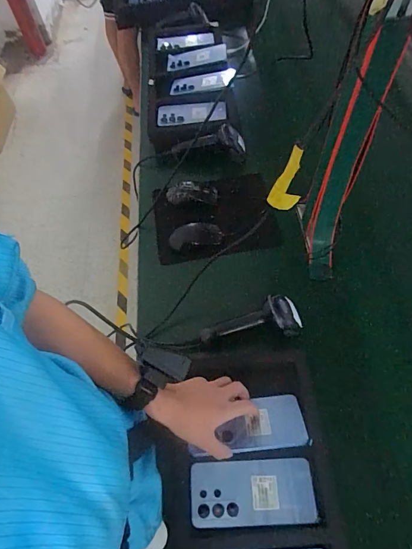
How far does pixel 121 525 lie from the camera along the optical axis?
28.2 cm

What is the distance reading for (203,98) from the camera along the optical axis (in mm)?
883

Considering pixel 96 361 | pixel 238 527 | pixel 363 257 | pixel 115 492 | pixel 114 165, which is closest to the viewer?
pixel 115 492

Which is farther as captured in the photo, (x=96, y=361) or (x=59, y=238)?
(x=59, y=238)

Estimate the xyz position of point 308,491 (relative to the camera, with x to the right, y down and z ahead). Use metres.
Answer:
(0.142, 0.297, 0.507)

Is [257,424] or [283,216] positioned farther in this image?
[283,216]

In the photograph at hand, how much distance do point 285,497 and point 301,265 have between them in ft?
1.252

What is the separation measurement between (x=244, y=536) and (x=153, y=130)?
0.810 meters

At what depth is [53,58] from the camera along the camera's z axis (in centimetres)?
225.5

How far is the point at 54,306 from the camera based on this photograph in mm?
413

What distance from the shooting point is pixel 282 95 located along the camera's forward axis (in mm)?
869

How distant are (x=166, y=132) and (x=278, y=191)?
0.486 meters

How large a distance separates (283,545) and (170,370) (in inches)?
11.03

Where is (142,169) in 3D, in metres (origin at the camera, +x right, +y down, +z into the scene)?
(-0.158, -0.264, 0.873)

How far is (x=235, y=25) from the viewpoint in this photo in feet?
3.478

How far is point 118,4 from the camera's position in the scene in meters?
1.201

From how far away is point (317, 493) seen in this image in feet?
1.665

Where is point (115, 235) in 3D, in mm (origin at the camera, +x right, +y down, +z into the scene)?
(-415, -185, 1620)

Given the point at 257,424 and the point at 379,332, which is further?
the point at 379,332

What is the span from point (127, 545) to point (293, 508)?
25.0 cm

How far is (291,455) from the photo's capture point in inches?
20.77

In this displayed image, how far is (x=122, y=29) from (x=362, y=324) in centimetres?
129.6

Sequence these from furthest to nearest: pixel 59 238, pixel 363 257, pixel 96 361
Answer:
1. pixel 59 238
2. pixel 363 257
3. pixel 96 361
